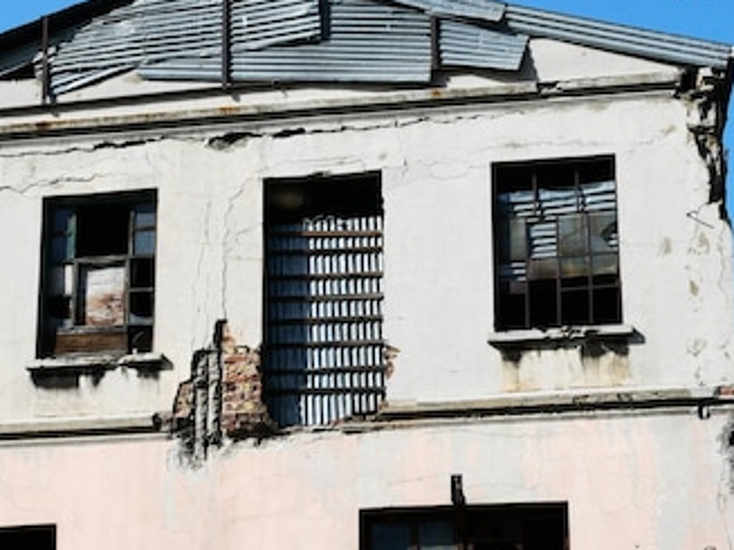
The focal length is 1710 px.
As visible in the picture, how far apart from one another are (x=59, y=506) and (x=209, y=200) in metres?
3.26

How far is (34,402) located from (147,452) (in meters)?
1.24

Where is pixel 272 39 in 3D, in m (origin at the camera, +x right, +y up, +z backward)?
(-0.93, 2.32, -16.90)

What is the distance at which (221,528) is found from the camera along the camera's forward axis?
15446mm

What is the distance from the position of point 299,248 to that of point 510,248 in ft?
6.62

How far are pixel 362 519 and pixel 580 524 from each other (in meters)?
1.92

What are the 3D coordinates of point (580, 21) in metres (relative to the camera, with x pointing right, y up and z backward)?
(1.99, 2.37, -16.25)

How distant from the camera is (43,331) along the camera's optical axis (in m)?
16.4

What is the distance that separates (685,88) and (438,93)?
2273mm

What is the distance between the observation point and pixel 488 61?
16320 mm

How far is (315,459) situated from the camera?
1548cm

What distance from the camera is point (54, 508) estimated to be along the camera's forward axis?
15.7 m

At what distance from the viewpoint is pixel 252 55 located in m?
16.9

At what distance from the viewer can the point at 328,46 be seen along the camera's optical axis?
16780 mm

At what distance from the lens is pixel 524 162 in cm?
1606

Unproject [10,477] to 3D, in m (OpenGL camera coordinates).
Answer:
(-3.36, -1.90, -15.83)

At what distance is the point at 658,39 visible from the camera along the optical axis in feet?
52.8

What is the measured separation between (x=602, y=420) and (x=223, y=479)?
11.4 feet
